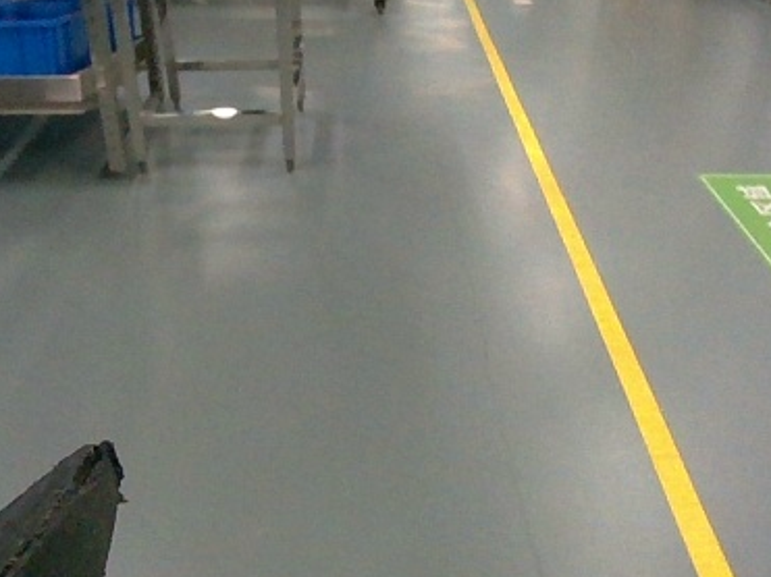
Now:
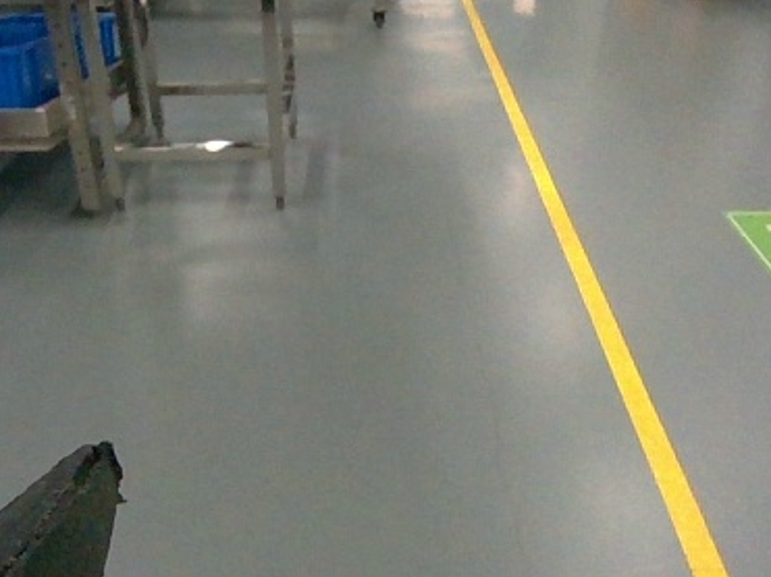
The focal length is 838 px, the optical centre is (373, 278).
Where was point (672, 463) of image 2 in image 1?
[639, 377]
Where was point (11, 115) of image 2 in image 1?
[48, 81]
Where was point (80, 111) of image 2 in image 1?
[108, 80]
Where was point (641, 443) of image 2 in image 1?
[612, 361]
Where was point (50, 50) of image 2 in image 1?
[83, 24]
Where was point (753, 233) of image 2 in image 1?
[723, 192]
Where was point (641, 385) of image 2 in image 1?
[614, 316]
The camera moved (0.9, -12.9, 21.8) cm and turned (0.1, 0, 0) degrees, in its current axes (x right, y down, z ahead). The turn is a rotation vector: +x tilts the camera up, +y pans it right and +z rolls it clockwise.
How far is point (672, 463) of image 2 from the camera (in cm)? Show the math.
Match in image 1: (639, 377)
Lens distortion: small
Without the rotation = (639, 377) rotated by (-0.1, 0, 0) degrees = (639, 378)
Shift in y = 378 - 463 = -85 px
Pixels from centre = 378 - 278 = 100 px
Depth = (focal length × move down - pixels from centre × move ahead) / shift = (838 × (-12.9) - 100 × 21.8) / (-85) = (-10810.2 - 2180) / (-85) = -12990.2 / (-85) = 152.8 cm
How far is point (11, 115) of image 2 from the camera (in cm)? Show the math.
Match in image 1: (48, 81)
Lens distortion: small
Without the rotation = (48, 81) rotated by (-0.1, 0, 0) degrees = (48, 83)
Shift in x = 48 - 11 = 37 px
Pixels from centre = 48 - 373 = -325 px
Depth = (focal length × move right - pixels from centre × move ahead) / shift = (838 × 0.9 - (-325) × 21.8) / 37 = (754.2 - (-7085)) / 37 = 7839.2 / 37 = 211.9 cm
